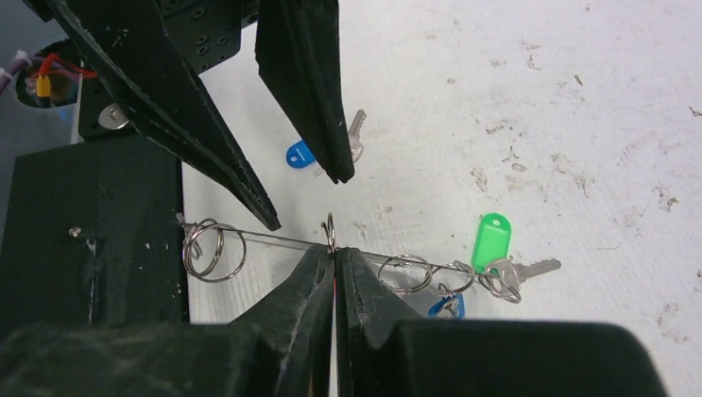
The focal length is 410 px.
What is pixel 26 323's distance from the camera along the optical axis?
270 millimetres

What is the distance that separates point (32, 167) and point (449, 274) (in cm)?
34.5

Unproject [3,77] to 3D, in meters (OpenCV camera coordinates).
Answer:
(-0.328, -0.114, 0.378)

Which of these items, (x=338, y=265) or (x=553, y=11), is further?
(x=553, y=11)

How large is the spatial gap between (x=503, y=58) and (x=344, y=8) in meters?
0.164

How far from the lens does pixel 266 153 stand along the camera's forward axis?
0.334 metres

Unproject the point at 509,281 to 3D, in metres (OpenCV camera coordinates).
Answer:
(0.107, 0.056, 0.276)

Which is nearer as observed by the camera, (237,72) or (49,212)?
(49,212)

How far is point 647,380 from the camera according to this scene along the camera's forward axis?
32 mm

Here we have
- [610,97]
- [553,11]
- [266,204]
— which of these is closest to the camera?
[266,204]

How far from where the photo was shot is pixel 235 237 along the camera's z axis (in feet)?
0.982

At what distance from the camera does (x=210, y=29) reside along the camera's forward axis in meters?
0.159

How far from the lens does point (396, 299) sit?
0.093m

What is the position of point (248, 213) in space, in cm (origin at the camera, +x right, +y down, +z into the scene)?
(-7.7, 1.1, 30.8)

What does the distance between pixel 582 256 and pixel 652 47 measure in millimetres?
231

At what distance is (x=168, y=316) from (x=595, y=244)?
298mm

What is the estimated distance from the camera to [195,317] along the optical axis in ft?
0.892

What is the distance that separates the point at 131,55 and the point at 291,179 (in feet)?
0.696

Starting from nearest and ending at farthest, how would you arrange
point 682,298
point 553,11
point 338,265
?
1. point 338,265
2. point 682,298
3. point 553,11

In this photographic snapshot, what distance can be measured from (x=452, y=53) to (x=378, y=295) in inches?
13.28

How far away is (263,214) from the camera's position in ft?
0.552

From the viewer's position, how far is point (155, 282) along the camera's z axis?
0.284 m

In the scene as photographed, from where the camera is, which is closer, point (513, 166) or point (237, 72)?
point (513, 166)
